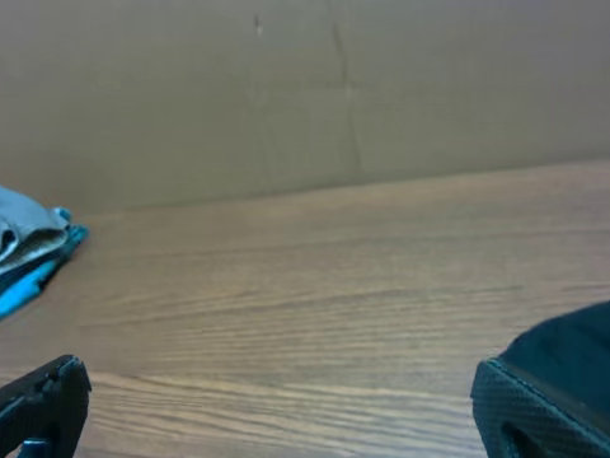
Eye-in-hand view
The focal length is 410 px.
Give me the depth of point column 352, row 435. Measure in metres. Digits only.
0.288
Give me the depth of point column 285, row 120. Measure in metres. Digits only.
0.618
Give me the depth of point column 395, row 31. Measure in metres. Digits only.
0.532
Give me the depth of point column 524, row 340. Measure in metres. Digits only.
0.323
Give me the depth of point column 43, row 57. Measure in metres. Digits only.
0.625
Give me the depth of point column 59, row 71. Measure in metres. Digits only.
0.633
